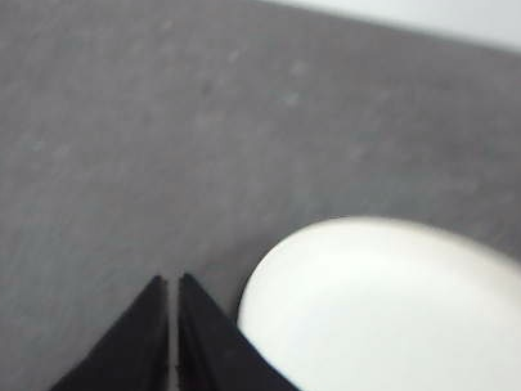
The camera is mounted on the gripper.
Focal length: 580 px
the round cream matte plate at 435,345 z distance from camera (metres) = 0.303
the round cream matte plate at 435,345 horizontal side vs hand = right
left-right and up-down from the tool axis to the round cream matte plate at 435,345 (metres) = right: 0.133; down: 0.128
